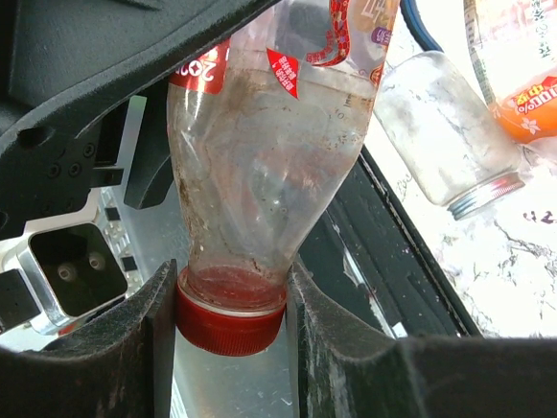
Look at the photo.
Input: If this image were projected onto a thin translucent screen, which side of the orange-labelled bottle located at (519, 51) would the red cap located at (229, 325) seem to be on, right or left, to someone standing behind the screen?
Output: right
Input: If someone said the orange-labelled bottle located at (519, 51) is to the right of the red cap located at (229, 325) in this photo, would they be wrong?
Output: no
Input: Cutting a taut straight cable from the camera to each object, which object, the red cap located at (229, 325) or the orange-labelled bottle located at (519, 51), gets the longer cable?
Output: the orange-labelled bottle
Input: Cutting away the image from the top down, is the red cap located at (229, 325) gone before the orange-labelled bottle located at (519, 51)?
Output: no
Input: If objects were handed over in order from the top of the image to the bottom, which of the orange-labelled bottle located at (519, 51) or the red cap located at (229, 325) would be handed over first?
Output: the orange-labelled bottle
Input: Which direction should the orange-labelled bottle located at (519, 51) be pushed, away from the camera or toward the camera, so it ends up the same distance from the lens as the red cap located at (229, 325)?
Output: toward the camera
